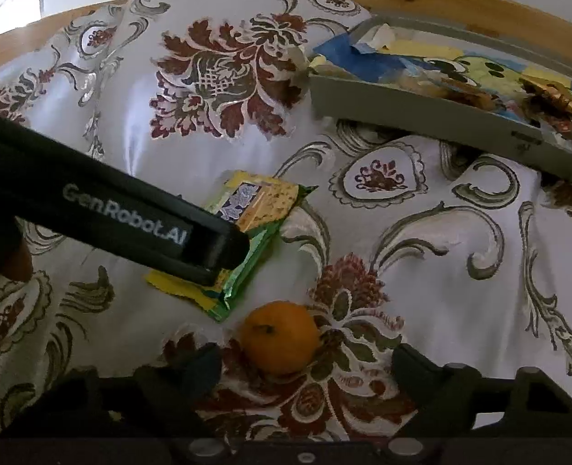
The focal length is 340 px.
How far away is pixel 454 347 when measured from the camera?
0.511 feet

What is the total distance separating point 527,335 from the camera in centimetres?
14.8

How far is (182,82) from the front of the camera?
27.2 cm

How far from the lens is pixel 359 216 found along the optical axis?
192 millimetres

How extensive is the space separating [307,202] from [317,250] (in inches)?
1.51

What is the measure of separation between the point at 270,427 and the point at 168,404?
0.081m

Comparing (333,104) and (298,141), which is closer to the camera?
(333,104)

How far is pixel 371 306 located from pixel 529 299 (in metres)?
0.096

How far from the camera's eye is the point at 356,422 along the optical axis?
0.430ft

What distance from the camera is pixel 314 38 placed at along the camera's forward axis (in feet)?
1.015

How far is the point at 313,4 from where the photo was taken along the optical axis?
1.089 feet

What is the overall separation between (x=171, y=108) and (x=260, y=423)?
9.68 inches

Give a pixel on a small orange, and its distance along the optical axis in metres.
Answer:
[280,337], 0.149 metres

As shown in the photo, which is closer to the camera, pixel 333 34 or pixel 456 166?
pixel 456 166

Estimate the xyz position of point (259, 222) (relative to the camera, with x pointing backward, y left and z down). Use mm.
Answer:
(-209, 16, -6)

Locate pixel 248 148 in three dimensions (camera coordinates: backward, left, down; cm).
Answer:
(-26.8, 3.0, -6.8)

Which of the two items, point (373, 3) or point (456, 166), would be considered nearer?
point (456, 166)

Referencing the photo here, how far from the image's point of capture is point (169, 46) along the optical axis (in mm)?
279
